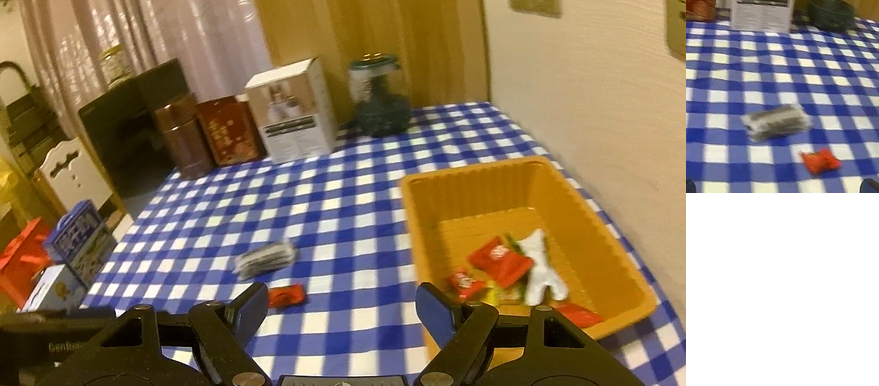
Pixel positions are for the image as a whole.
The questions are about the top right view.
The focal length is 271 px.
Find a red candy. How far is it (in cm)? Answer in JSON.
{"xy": [820, 162], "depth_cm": 32.0}
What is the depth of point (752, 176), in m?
0.310
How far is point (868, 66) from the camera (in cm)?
55.2
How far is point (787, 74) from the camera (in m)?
0.481
